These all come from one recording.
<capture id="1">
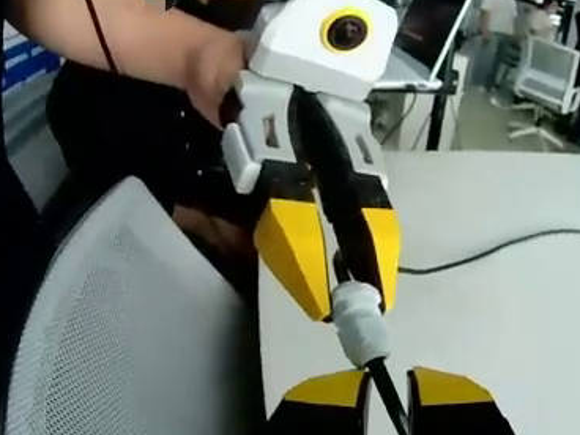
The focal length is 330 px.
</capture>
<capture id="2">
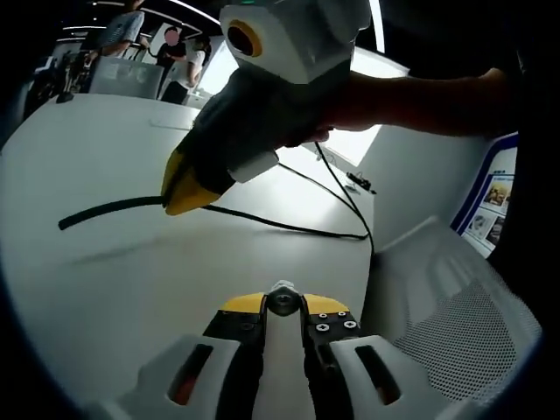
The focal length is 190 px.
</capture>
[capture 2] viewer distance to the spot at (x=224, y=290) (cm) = 12.9
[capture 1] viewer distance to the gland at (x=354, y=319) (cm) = 11.8
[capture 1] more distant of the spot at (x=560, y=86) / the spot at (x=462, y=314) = spot at (x=560, y=86)
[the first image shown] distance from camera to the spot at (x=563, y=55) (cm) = 168.8
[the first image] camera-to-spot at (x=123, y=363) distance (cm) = 24.3
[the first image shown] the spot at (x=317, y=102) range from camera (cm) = 18.2
